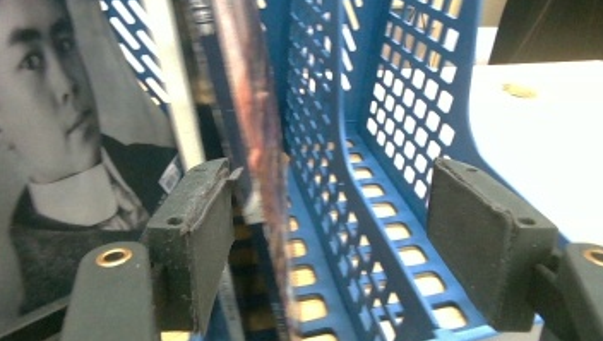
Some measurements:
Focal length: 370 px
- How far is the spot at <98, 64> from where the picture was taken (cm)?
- Around 23.6 centimeters.
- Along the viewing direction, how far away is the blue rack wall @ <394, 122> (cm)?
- Approximately 30.8 centimeters.
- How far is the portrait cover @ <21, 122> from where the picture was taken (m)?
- Around 0.159 meters.
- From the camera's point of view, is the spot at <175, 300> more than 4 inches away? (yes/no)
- No
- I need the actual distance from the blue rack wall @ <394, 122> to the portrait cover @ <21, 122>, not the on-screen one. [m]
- roughly 0.251 meters
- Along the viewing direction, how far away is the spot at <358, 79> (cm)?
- Roughly 34.6 centimeters from the viewpoint.
